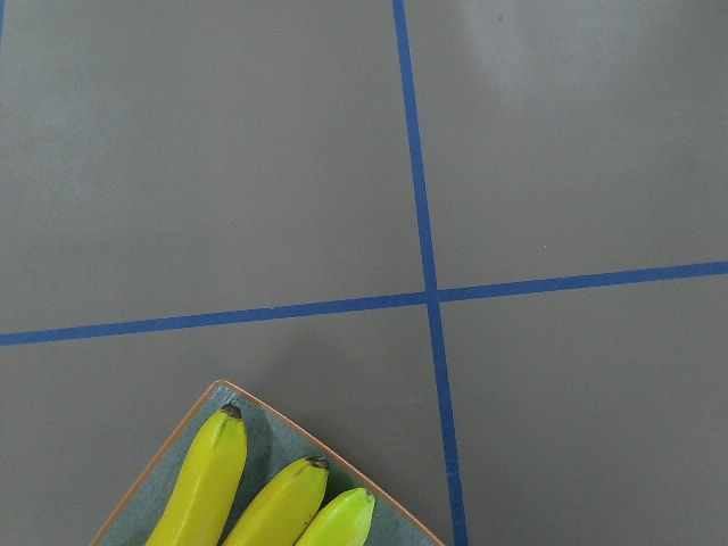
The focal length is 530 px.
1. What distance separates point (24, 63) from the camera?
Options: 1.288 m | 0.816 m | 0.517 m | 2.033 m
0.517 m
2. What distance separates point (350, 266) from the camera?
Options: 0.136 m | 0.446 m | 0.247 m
0.446 m
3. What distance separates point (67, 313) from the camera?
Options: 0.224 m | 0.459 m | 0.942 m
0.459 m
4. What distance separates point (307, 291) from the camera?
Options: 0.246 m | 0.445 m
0.445 m
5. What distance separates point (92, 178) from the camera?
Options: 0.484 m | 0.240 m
0.484 m
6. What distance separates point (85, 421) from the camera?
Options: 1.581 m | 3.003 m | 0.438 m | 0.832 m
0.438 m
